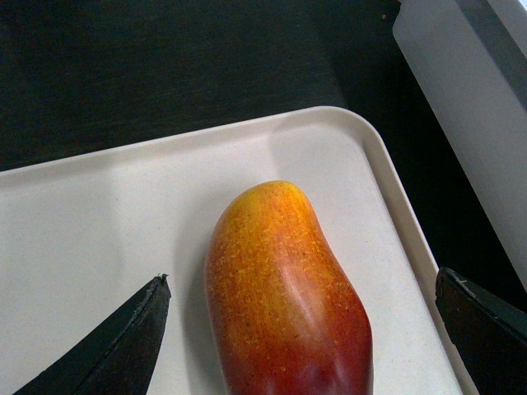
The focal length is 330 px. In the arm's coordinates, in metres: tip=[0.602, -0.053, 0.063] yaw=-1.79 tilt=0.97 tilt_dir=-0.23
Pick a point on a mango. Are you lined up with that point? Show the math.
Mango: at (287, 304)
Where the gripper would land if lowered vertically: (296, 290)
Error right in the image ≈ -0.003 m
Error up in the image ≈ -0.005 m
Image right, in the arm's axes = (cos(yaw), sin(yaw)) = (cos(-1.79), sin(-1.79)) = (-0.217, -0.976)
Image up, in the arm's axes = (-sin(yaw), cos(yaw)) = (0.976, -0.217)
Move = error right · image right + error up · image up = -0.003 · (-0.217, -0.976) + (-0.005) · (0.976, -0.217) = (-0.004, 0.004) m
New position = tip + move = (0.602, -0.053) + (-0.004, 0.004) = (0.598, -0.049) m
Distance to move = √((-0.004)² + 0.004²) = 0.006 m
Lined up (within 0.02 m)? 0.006 < 0.02, so yes
